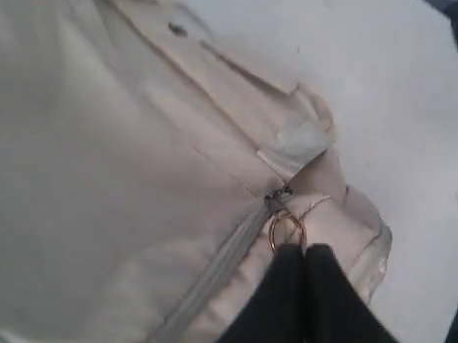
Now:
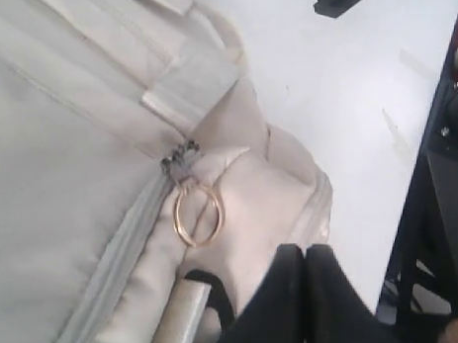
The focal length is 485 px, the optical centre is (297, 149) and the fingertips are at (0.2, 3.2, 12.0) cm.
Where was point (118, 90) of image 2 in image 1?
[239, 146]
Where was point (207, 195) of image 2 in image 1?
[294, 224]
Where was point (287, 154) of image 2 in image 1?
[360, 207]
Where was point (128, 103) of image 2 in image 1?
[246, 156]
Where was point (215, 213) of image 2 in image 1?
[299, 238]
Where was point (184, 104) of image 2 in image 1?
[286, 160]
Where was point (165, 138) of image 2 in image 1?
[270, 183]
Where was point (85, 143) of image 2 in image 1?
[213, 181]
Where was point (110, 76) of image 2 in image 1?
[235, 136]
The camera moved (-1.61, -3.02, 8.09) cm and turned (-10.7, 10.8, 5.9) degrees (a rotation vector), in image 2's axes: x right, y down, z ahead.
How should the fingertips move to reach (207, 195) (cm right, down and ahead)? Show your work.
Same point in image 1: (294, 224)
Lens distortion: small
Corrected for the turn = (294, 224) rotated by (10.7, -10.8, -5.9) degrees = (205, 138)
Parallax in y = 138 - 195 = -57 px
Pixels from centre = 138 - 149 = -11 px
Depth = (focal length * move down - pixels from centre * move ahead) / parallax = (485 * (-3.02) - (-11) * 8.09) / (-57) = (-1464.7 - (-88.99)) / (-57) = -1375.71 / (-57) = 24.1 cm
Right of the camera = (x - centre x) * depth / focal length = (207 - 297) * 24.1 / 485 = -4.5 cm
Down from the camera = (y - centre y) * depth / focal length = (195 - 149) * 24.1 / 485 = 2.3 cm
Offset = (right, down, depth) - fingertips = (-4.5, 2.3, 24.1) - (0.2, 3.2, 12.0) = (-4.7, -0.9, 12.1) cm
Between the fingers? no
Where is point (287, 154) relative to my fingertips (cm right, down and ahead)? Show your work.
Same point in image 1: (360, 207)
Lens distortion: small
Corrected for the turn = (360, 207) rotated by (10.7, -10.8, -5.9) degrees = (269, 114)
Parallax in y = 114 - 154 = -40 px
Pixels from centre = 114 - 149 = -35 px
Depth = (focal length * move down - pixels from centre * move ahead) / parallax = (485 * (-3.02) - (-35) * 8.09) / (-40) = (-1464.7 - (-283.15)) / (-40) = -1181.55 / (-40) = 29.5 cm
Right of the camera = (x - centre x) * depth / focal length = (287 - 297) * 29.5 / 485 = -0.6 cm
Down from the camera = (y - centre y) * depth / focal length = (154 - 149) * 29.5 / 485 = 0.3 cm
Offset = (right, down, depth) - fingertips = (-0.6, 0.3, 29.5) - (0.2, 3.2, 12.0) = (-0.8, -2.9, 17.5) cm
Between the fingers? no
